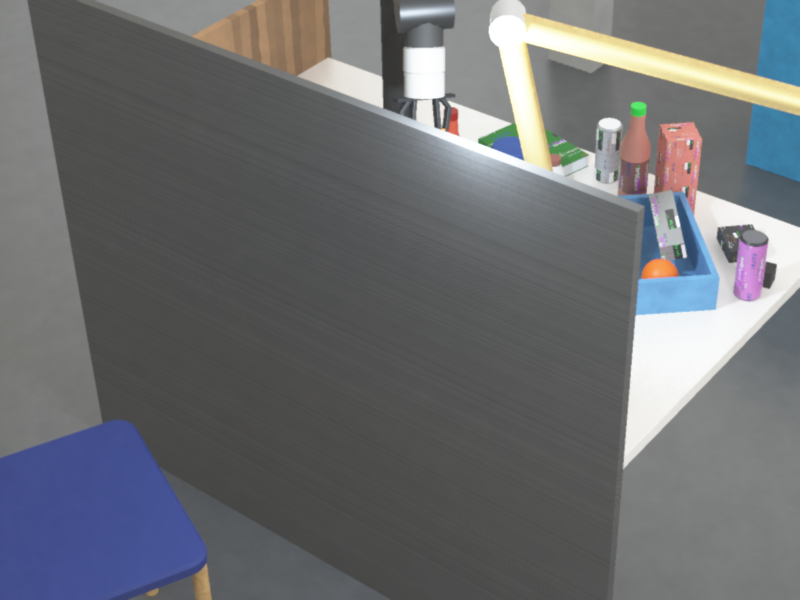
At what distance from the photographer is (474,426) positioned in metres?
2.834

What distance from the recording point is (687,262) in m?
3.126

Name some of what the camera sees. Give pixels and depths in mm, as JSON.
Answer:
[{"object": "box", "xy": [678, 160], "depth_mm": 3168}]

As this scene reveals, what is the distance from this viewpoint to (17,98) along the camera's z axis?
5.039m

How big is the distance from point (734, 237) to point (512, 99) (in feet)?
2.436

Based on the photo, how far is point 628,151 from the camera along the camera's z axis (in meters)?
3.207

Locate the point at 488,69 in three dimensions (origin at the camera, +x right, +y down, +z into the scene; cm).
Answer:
(28.6, -74.4, 512.1)

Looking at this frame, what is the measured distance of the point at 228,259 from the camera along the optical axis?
3.060 meters

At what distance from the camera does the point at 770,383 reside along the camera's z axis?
3821 mm

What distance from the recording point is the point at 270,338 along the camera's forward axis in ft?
10.173

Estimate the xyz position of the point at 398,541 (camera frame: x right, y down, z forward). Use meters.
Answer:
(-0.003, 0.482, 3.166)

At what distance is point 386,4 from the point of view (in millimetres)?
2977

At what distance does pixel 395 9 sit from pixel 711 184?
1.970m

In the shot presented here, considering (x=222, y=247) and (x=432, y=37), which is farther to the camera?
(x=222, y=247)

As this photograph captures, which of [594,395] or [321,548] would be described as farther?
[321,548]

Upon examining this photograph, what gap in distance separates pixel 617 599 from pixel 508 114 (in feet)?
6.581

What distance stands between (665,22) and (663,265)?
8.344ft

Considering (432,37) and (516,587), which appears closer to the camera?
(432,37)
